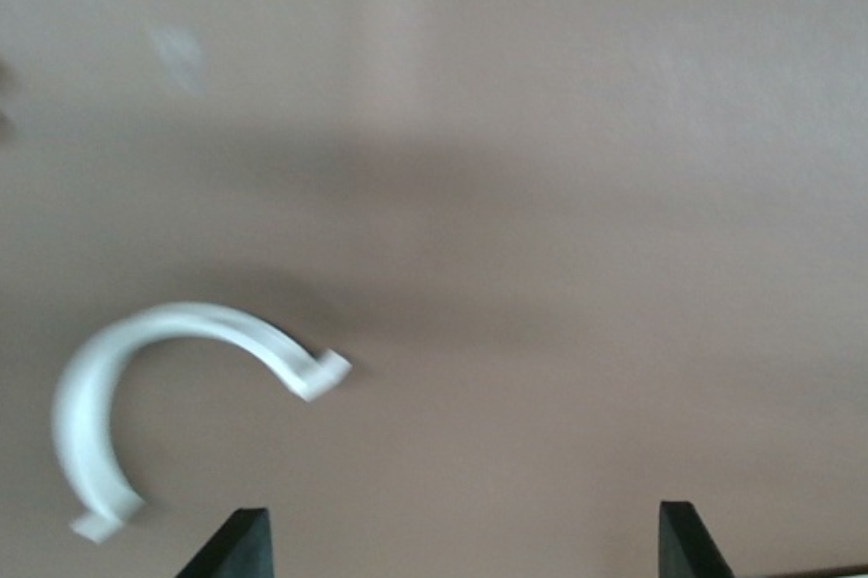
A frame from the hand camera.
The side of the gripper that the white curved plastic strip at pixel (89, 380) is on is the left.
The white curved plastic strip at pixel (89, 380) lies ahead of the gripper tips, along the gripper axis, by 222 mm.
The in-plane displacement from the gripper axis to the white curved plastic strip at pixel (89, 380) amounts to 241 mm to the left and 23 mm down.
